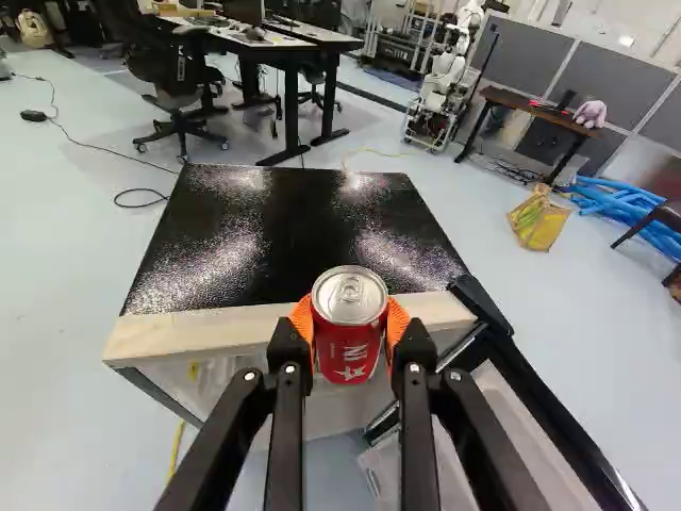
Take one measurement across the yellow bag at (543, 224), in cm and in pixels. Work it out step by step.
Physical size ≈ 36.9 cm
Edges: (523, 203), (556, 237)
Size in the image = √((556 - 523)² + (237 - 203)²) = 47 px
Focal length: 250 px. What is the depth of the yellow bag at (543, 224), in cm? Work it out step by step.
Depth = focal length × physical size / size in the image = 250 × 36.9 / 47 = 196.3 cm
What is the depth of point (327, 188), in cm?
50.6
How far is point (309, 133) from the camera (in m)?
2.57
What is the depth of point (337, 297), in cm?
18.3
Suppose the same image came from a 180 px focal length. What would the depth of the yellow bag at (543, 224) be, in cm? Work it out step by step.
Depth = focal length × physical size / size in the image = 180 × 36.9 / 47 = 141.3 cm
